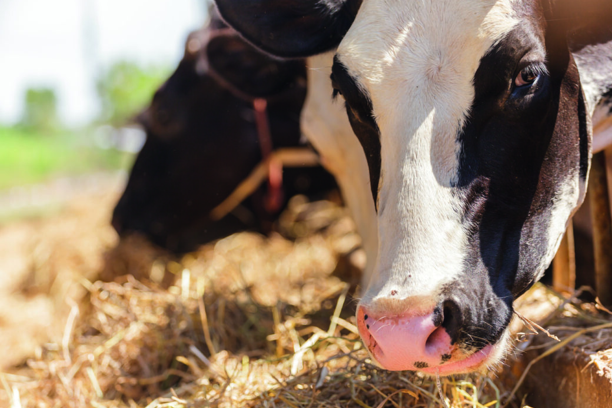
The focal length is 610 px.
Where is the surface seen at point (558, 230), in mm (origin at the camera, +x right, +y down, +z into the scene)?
(731, 78, 1747)

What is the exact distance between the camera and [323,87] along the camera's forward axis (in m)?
2.87

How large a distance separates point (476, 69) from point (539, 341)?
993mm

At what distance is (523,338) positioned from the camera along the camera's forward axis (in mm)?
1593

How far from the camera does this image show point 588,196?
2.38m

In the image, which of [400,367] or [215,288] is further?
[215,288]

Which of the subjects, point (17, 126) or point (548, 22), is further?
point (17, 126)

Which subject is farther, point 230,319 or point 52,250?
point 52,250

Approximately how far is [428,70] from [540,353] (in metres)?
1.03

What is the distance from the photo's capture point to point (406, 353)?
1.35 metres

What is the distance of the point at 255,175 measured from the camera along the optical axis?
14.6 feet

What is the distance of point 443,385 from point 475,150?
0.77m

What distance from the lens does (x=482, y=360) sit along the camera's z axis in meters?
1.45

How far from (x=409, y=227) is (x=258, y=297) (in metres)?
2.11

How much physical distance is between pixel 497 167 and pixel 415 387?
0.70 metres

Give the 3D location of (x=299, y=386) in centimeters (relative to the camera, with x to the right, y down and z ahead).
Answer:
(-2, 61, 205)

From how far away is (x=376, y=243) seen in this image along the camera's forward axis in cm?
267

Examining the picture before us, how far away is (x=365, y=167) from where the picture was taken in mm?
2643

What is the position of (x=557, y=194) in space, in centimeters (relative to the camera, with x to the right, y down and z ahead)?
(72, -3, 173)

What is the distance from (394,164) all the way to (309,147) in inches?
76.6

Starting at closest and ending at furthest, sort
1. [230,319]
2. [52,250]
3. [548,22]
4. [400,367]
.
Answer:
1. [400,367]
2. [548,22]
3. [230,319]
4. [52,250]

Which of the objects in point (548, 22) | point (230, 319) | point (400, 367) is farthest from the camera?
point (230, 319)

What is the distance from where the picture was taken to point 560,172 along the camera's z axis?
173 cm
